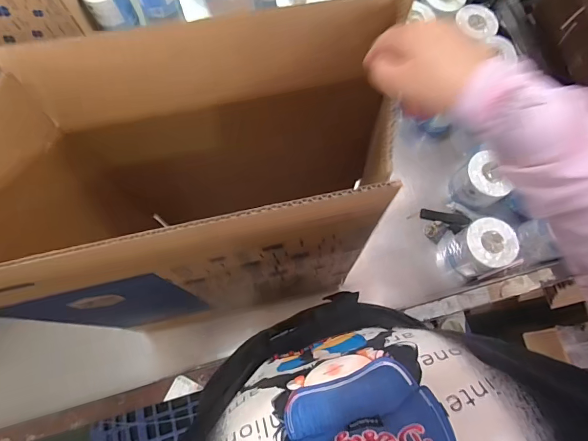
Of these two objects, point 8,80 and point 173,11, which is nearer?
point 8,80

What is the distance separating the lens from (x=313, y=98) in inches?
23.55

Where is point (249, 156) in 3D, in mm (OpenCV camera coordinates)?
(-77, -115, 663)

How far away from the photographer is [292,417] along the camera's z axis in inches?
9.60

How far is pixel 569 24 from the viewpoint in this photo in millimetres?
754

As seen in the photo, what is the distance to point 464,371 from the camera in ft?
0.776

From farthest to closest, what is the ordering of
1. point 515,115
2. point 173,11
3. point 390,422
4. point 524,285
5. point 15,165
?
point 173,11
point 524,285
point 15,165
point 515,115
point 390,422

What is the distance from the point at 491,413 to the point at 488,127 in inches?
7.34

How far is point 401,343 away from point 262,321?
2.189 ft

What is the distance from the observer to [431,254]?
833 mm

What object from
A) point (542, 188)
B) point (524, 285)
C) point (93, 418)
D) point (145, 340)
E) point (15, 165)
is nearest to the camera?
point (542, 188)

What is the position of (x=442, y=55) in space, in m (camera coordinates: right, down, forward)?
(0.110, -0.123, 0.268)

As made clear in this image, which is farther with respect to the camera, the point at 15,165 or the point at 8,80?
the point at 15,165

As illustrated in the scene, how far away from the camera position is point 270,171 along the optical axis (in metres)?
0.666

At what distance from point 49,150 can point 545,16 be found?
1004mm

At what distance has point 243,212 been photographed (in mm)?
374

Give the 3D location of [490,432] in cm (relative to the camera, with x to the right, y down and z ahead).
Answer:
(10.6, 11.3, 20.8)

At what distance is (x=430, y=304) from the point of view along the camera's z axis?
0.638m

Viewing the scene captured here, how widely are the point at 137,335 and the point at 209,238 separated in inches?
21.96

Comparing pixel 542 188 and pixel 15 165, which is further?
pixel 15 165

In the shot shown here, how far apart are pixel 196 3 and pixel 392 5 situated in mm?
931

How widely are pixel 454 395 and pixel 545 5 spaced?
0.937m

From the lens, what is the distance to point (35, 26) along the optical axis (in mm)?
792
